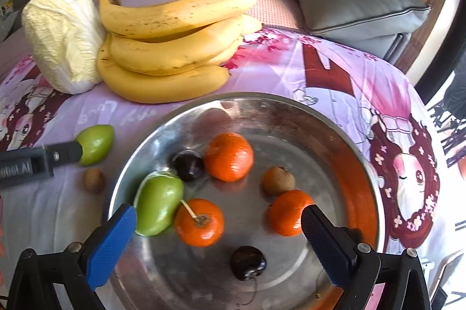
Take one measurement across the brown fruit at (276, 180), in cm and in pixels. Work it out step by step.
Real size ≈ 2.7 cm
Opposite edges: (261, 187), (292, 174)
Size in pixels = √((292 − 261)² + (187 − 174)²) = 34 px
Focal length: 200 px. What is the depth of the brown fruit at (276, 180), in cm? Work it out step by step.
Depth = focal length × real size / size in pixels = 200 × 2.7 / 34 = 15.9 cm
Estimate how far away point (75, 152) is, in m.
0.132
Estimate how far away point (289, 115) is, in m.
0.175
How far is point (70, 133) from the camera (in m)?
0.200
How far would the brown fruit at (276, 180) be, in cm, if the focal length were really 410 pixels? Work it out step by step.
Depth = focal length × real size / size in pixels = 410 × 2.7 / 34 = 32.6 cm
